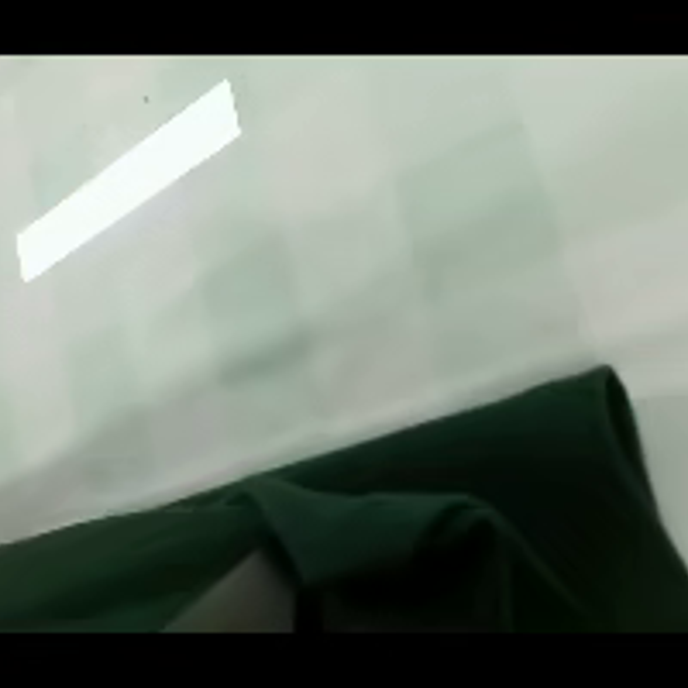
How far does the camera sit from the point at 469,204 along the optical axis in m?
0.207

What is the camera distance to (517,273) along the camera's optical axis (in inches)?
7.86

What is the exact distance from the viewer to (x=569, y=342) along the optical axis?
19.2cm

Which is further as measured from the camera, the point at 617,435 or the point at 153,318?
the point at 153,318

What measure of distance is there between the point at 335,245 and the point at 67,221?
0.129m

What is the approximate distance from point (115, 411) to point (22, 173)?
0.111 meters

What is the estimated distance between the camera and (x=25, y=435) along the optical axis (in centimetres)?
31.8

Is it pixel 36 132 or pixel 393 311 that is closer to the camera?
pixel 393 311

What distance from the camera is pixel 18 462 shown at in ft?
1.053

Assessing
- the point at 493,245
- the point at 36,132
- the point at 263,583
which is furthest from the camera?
the point at 36,132

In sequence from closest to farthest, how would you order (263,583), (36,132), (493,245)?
(263,583) → (493,245) → (36,132)

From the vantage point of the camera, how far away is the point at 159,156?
27.5cm

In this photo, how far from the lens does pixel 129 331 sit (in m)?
0.283

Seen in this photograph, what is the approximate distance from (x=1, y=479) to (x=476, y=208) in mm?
236

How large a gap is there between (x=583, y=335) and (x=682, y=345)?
0.86 inches

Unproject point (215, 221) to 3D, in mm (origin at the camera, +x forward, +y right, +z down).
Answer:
(259, -42, -40)

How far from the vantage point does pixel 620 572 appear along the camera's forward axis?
0.177m

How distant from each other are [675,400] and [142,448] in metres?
0.178

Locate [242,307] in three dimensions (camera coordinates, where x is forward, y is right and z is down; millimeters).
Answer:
(251, -32, -12)

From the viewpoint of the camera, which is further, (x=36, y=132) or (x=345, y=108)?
(x=36, y=132)

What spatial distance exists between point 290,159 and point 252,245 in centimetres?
2.9

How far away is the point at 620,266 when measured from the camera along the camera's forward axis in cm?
18.5

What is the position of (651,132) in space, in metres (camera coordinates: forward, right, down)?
(0.183, 0.068, -0.047)
